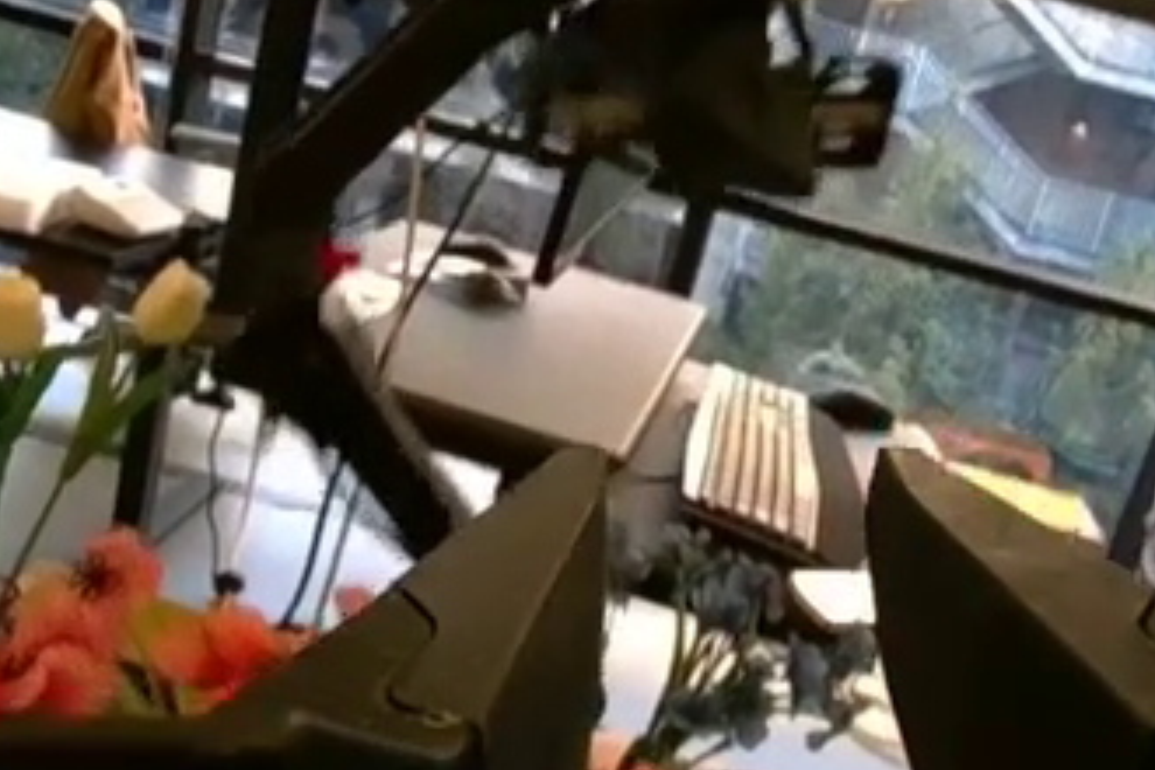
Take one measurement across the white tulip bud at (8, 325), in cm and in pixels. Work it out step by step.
Physical size: about 4.2 cm
Edge pixels: (8, 274), (8, 362)
Size in pixels = 362 - 274 = 88 px
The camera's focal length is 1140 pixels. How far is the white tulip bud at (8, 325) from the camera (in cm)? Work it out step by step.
Depth = focal length * physical size / size in pixels = 1140 * 4.2 / 88 = 54.4 cm
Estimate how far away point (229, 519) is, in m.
2.482
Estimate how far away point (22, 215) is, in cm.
183.7
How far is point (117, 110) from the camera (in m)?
2.619
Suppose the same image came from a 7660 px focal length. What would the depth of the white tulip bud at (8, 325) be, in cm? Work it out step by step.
Depth = focal length * physical size / size in pixels = 7660 * 4.2 / 88 = 365.6 cm
